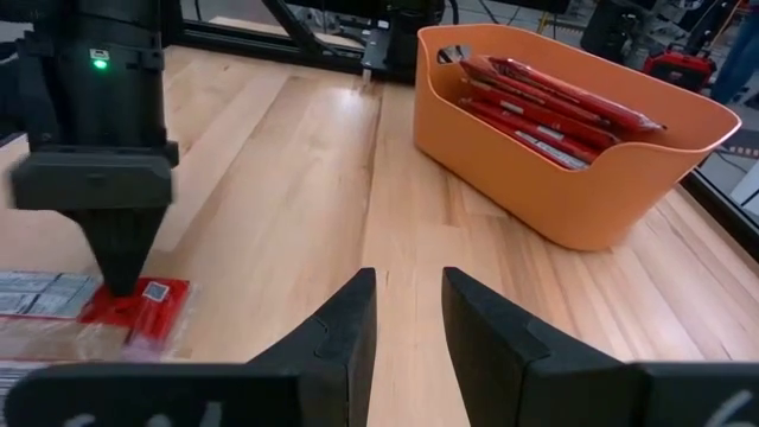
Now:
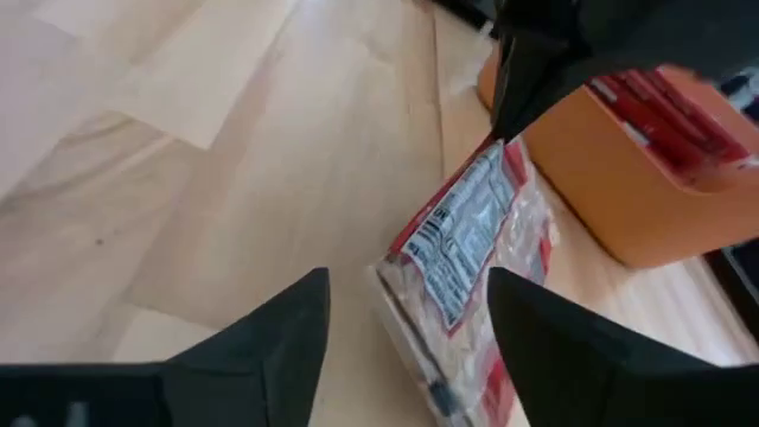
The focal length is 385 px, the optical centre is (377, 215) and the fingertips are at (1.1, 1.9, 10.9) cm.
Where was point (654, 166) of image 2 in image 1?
[542, 158]
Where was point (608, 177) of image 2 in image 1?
[518, 177]
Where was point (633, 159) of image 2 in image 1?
[525, 158]
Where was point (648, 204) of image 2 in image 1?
[553, 190]
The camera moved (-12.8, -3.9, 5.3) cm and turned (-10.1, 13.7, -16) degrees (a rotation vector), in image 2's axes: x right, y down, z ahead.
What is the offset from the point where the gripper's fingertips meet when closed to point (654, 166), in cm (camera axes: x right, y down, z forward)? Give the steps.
Match in image 1: (542, 158)
Lens distortion: small
Corrected for the turn = (542, 158) rotated by (10.1, -13.7, 16) degrees = (464, 128)
Disparity in x = 464 - 654 = -190 px
Pixels from centre = 464 - 377 = 87 px
Depth = (focal length × move right - pixels from centre × move ahead) / disparity = (385 × (-12.8) - 87 × 5.3) / (-190) = (-4928 - 461.1) / (-190) = -5389.1 / (-190) = 28.4 cm
Right of the camera ≈ 20.7 cm
Down from the camera ≈ -3.6 cm
Offset = (right, down, depth) - fingertips = (20.7, -3.6, 28.4) - (1.1, 1.9, 10.9) = (19.6, -5.5, 17.5) cm
If I closed now, would that point be between the fingertips? no
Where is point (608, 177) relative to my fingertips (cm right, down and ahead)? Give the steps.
Match in image 1: (518, 177)
Lens distortion: small
Corrected for the turn = (518, 177) rotated by (10.1, -13.7, 16) degrees = (437, 139)
Disparity in x = 437 - 608 = -171 px
Pixels from centre = 437 - 377 = 60 px
Depth = (focal length × move right - pixels from centre × move ahead) / disparity = (385 × (-12.8) - 60 × 5.3) / (-171) = (-4928 - 318) / (-171) = -5246 / (-171) = 30.7 cm
Right of the camera ≈ 18.7 cm
Down from the camera ≈ -3.1 cm
Offset = (right, down, depth) - fingertips = (18.7, -3.1, 30.7) - (1.1, 1.9, 10.9) = (17.6, -5.0, 19.8) cm
If I closed now, would that point be between the fingertips? no
